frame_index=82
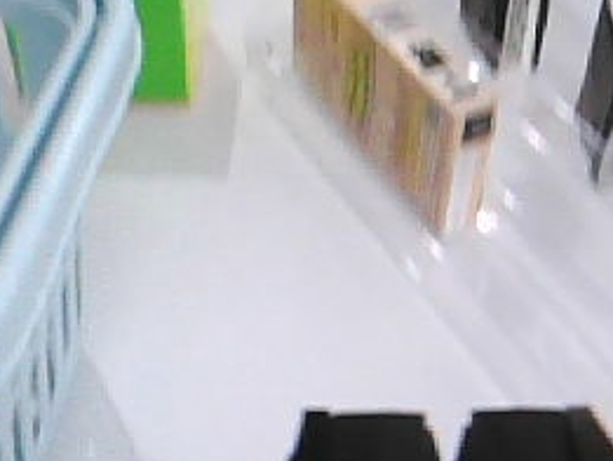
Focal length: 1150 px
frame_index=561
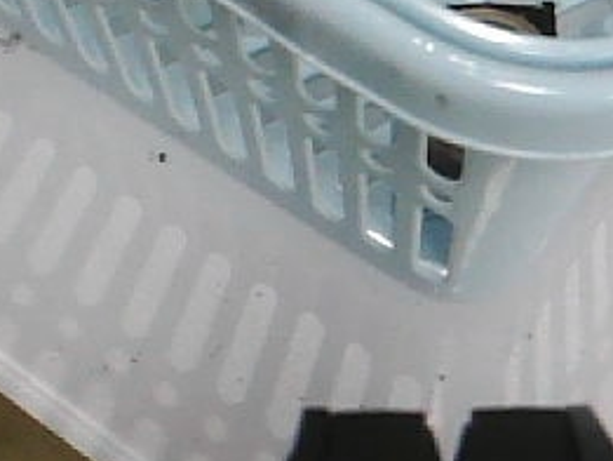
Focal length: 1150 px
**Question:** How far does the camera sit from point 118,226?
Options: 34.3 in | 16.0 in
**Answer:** 16.0 in

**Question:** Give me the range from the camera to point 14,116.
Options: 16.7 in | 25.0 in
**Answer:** 16.7 in

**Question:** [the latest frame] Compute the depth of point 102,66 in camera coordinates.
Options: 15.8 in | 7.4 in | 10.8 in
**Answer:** 15.8 in

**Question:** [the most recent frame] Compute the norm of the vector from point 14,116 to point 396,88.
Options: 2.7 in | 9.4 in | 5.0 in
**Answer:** 9.4 in

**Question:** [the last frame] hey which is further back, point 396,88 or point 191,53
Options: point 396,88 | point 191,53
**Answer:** point 191,53

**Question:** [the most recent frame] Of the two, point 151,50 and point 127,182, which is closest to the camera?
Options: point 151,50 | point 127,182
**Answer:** point 151,50

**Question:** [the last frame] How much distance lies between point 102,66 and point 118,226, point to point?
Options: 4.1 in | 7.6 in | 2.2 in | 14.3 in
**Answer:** 2.2 in

